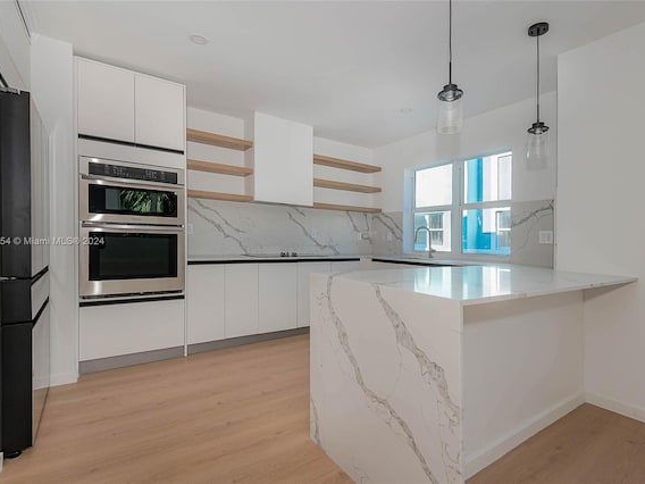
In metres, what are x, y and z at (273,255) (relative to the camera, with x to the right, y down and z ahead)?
(-0.59, 0.16, 4.09)

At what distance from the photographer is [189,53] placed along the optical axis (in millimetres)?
2506

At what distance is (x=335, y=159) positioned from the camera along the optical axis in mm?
4367

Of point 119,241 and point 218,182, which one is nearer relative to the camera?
point 119,241

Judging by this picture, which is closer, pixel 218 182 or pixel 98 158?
pixel 98 158

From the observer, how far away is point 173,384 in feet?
8.01

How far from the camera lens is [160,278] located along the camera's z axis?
2863 mm

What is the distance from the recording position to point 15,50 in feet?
6.60

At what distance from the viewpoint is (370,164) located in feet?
16.3

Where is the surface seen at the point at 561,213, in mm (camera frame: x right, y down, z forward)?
(1683, -204, 2408)

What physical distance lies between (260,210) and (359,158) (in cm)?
170

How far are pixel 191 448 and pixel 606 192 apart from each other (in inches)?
112

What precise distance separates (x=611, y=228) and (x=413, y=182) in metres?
2.53

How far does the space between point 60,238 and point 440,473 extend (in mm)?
2719

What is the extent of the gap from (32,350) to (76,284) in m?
0.98

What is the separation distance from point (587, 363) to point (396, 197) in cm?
285

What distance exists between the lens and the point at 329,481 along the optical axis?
1.48m

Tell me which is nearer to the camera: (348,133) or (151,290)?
(151,290)

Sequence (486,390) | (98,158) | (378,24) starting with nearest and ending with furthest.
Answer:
1. (486,390)
2. (378,24)
3. (98,158)

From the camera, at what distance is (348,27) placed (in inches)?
84.9

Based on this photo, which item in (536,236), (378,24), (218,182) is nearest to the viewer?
(378,24)

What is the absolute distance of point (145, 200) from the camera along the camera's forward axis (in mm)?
2777

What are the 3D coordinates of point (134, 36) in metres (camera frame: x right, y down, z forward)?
(-1.27, -1.38, 2.30)
